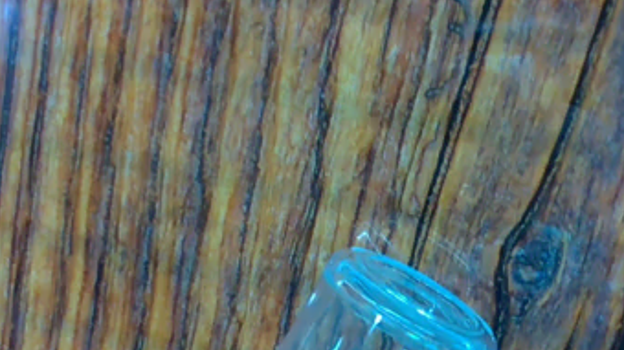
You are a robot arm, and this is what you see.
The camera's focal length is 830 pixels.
**Is the camera more than 22 in away from pixel <180, 90>?**
No.

**Is the camera more than 34 in away from pixel <155, 323>?**
No.

**Is the camera more than 20 in away from pixel <184, 103>?**
No.

**Is the camera more than 9 in away from pixel <595, 127>?**
Yes.

**Is the camera more than 20 in away from pixel <410, 0>?**
No.

**Is the camera more than 7 in away from pixel <285, 244>?**
Yes.

**distance pixel <285, 244> and pixel <410, 0>
Measure in inches.**
4.5 in.

**How far does pixel <155, 323> sit from pixel <595, 127>? Measure in inches.**
8.2 in.

